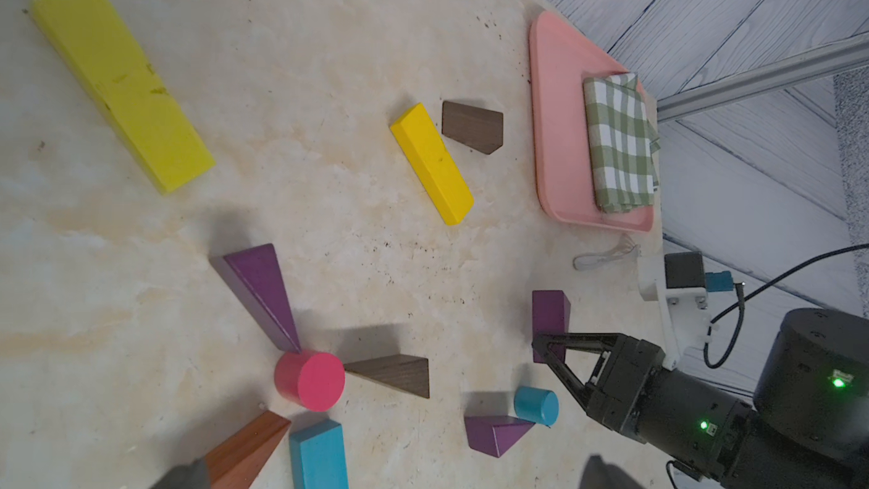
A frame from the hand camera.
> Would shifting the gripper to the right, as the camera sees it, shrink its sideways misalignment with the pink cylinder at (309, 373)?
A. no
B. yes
A
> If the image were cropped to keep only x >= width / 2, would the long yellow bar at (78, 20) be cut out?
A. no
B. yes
B
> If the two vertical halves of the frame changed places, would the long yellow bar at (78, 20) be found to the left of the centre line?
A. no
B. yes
A
